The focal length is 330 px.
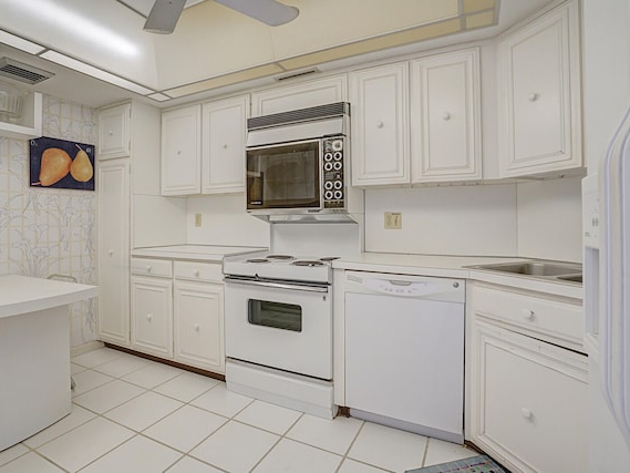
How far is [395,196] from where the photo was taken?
2.44 metres

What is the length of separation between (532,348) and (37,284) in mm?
2684

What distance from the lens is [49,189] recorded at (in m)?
2.67

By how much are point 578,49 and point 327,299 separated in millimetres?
1730

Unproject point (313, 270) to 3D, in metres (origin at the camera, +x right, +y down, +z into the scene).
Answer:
(-0.01, 0.21, 2.00)

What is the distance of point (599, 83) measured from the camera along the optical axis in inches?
31.9

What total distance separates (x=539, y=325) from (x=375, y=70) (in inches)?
68.5

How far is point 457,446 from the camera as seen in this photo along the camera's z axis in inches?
68.1

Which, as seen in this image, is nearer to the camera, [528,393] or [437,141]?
[528,393]

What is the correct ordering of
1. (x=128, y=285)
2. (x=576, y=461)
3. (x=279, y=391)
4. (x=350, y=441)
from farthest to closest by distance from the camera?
(x=128, y=285) > (x=279, y=391) > (x=350, y=441) > (x=576, y=461)

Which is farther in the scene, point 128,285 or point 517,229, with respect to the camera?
point 128,285

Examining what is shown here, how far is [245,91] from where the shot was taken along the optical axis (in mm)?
2654

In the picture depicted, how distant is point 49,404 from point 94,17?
2.32 m

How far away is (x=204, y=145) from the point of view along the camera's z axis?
9.37ft

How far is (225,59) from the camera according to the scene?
2.32 metres

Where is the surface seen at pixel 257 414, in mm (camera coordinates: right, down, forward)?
(-354, 1086, 2018)

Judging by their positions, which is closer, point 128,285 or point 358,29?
point 358,29

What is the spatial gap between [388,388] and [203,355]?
4.52 feet

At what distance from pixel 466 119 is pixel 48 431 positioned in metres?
2.97

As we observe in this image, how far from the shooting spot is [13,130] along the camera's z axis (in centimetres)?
212

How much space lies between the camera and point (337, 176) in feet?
7.10

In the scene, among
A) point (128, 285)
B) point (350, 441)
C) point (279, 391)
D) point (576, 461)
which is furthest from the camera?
point (128, 285)

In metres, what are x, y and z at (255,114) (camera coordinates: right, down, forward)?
(-0.47, -0.96, 2.60)
